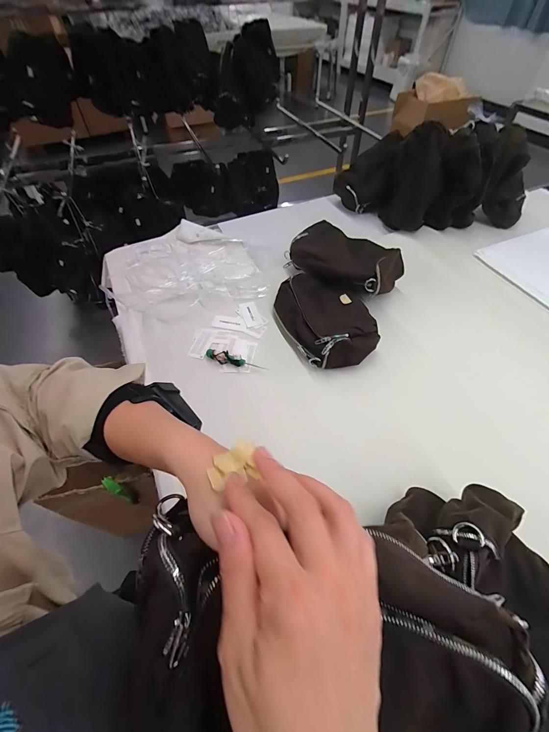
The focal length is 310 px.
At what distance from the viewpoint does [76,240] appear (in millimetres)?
1574

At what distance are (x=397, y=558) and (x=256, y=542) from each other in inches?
4.71

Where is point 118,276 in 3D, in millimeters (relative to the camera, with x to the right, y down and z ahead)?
(-449, -258, 893)

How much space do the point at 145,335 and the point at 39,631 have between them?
0.61 meters

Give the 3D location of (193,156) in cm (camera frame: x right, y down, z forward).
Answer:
(-47.3, -123.3, 182.5)

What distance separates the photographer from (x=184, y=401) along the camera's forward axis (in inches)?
14.01

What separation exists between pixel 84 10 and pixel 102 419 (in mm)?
2047

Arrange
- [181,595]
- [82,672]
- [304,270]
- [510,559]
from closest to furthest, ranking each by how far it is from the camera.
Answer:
[181,595]
[82,672]
[510,559]
[304,270]

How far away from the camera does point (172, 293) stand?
806 mm

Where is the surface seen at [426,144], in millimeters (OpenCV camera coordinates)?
(427, -622, 873)

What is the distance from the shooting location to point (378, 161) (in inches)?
39.95

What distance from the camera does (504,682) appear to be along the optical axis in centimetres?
18.2

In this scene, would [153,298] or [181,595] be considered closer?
[181,595]

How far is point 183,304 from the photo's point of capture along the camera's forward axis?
0.77 metres

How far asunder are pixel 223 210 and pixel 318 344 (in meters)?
1.98

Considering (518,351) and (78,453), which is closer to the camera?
(78,453)

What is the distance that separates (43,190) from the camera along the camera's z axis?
1945 millimetres

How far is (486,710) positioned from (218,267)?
35.32 inches

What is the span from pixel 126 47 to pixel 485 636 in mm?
2238

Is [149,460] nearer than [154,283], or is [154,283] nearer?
[149,460]

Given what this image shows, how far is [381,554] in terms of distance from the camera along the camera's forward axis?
21.6 cm

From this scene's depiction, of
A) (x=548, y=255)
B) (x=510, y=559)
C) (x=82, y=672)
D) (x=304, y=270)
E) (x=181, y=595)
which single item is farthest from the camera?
(x=548, y=255)

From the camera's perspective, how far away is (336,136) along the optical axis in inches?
86.68
